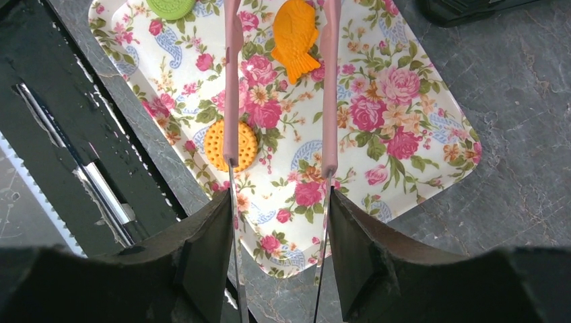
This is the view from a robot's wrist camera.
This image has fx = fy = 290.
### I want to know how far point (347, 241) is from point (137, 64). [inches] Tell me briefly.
The straight-line distance between point (347, 241) and point (137, 64) is 10 inches.

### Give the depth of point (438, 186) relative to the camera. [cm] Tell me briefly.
The camera sees point (438, 186) at a depth of 24 centimeters.

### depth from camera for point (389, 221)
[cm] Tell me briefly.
The distance from the camera to point (389, 221) is 26 centimeters.

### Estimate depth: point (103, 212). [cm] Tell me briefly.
From the lens, point (103, 212) is about 29 centimeters away.

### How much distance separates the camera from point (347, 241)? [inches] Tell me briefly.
Point (347, 241) sits 4 inches from the camera.

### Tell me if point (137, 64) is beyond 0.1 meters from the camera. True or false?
True

